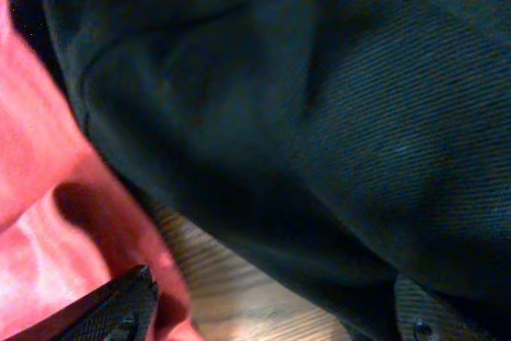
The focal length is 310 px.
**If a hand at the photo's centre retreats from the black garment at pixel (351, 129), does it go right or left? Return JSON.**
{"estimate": "left"}

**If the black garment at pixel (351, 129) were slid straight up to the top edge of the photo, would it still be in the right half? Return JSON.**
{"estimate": "yes"}

